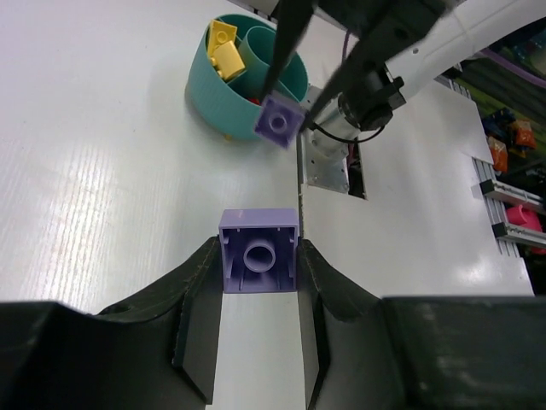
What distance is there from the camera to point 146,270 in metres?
0.357

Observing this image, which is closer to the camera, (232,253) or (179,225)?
(232,253)

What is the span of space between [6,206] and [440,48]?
490 mm

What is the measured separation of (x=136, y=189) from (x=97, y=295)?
0.400 feet

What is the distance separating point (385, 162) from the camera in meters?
0.628

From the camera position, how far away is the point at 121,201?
0.370 metres

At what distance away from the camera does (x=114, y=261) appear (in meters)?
0.345

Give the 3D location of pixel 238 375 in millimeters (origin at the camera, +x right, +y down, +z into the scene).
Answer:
(-41, 186, 365)

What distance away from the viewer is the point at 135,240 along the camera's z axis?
0.362m

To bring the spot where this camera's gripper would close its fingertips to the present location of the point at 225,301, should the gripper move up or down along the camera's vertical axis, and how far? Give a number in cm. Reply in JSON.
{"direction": "down", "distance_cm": 9.3}

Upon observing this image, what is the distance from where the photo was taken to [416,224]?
23.99 inches

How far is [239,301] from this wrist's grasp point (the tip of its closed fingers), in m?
0.267

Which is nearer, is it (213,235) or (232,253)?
(232,253)

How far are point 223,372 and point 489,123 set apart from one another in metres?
3.262

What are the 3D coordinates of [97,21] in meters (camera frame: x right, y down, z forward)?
(-0.236, -0.242, 0.436)

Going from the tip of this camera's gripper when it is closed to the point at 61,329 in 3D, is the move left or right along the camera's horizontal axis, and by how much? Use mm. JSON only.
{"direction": "left", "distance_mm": 19}

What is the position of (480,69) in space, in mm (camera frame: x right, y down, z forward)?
(2065, -1370, 3341)

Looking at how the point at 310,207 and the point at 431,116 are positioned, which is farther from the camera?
the point at 431,116

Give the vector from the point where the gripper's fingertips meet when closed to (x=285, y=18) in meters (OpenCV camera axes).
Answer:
(0.012, -0.127, 0.043)

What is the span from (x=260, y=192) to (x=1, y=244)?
28.8 centimetres

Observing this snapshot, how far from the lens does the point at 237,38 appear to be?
0.418 m

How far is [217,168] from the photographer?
446mm

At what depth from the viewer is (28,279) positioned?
0.304 m

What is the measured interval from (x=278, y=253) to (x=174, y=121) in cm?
35.4

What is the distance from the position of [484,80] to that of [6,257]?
157.06 inches

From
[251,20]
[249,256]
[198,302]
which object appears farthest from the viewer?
[251,20]

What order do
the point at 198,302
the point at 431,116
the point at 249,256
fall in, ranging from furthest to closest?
1. the point at 431,116
2. the point at 249,256
3. the point at 198,302
